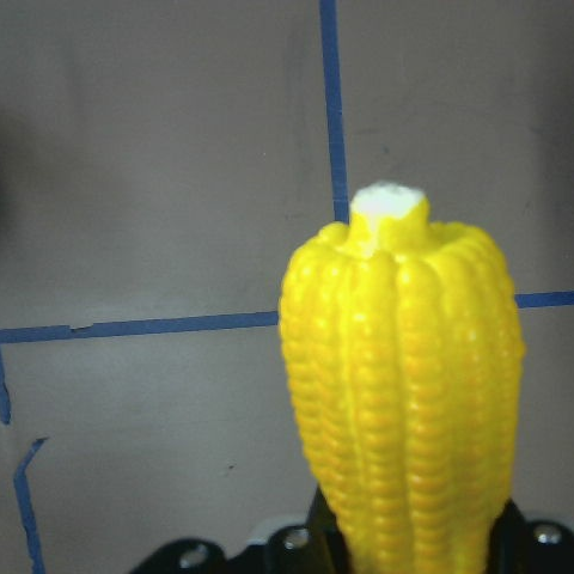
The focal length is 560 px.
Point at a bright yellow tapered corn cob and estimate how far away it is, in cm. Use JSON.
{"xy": [402, 346], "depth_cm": 9.9}
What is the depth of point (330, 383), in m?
0.104
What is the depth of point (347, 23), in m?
0.340
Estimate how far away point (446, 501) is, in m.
0.110
